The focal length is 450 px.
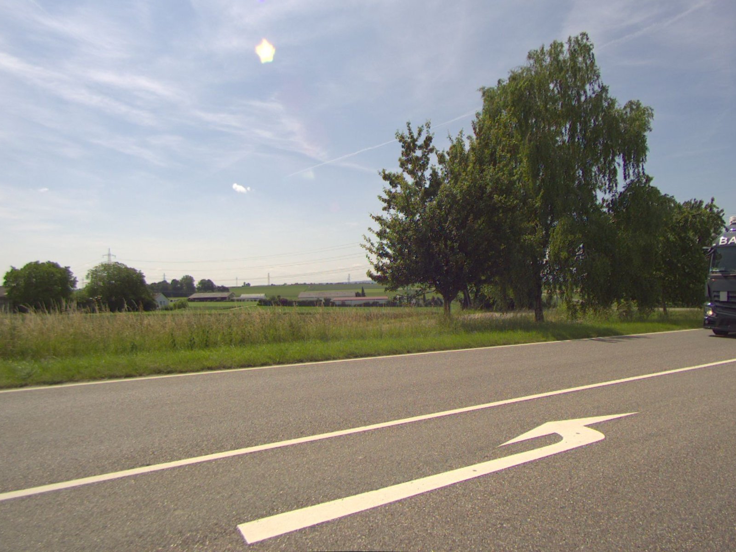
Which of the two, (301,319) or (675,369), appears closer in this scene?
(675,369)

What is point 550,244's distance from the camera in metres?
21.7

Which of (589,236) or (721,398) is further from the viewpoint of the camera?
(589,236)

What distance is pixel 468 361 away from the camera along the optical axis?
28.6 ft

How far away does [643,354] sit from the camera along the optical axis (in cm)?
984

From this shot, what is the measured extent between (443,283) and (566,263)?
23.8 ft

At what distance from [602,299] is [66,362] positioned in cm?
2310

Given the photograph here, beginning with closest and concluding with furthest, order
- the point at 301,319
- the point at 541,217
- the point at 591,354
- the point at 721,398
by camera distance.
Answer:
the point at 721,398 < the point at 591,354 < the point at 301,319 < the point at 541,217

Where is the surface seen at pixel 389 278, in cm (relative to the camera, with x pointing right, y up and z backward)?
(81, -7, -1686)

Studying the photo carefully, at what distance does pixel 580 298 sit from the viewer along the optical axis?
21066 mm

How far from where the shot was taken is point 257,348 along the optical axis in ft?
29.1

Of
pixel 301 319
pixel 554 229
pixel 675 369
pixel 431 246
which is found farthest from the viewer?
pixel 554 229

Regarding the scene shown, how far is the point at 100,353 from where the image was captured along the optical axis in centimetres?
814

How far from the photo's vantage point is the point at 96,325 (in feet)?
30.5

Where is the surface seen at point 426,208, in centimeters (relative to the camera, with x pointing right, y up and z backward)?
(212, 235, -1650)

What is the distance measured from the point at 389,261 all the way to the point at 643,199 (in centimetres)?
1509

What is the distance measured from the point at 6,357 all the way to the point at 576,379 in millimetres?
9621

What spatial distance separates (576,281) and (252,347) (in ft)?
56.4

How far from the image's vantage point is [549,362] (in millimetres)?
8769

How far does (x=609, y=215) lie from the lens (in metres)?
24.9

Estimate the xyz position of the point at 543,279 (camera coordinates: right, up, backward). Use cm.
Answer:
(877, -16, -2280)

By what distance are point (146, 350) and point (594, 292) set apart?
62.8 ft

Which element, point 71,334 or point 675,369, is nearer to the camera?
point 675,369
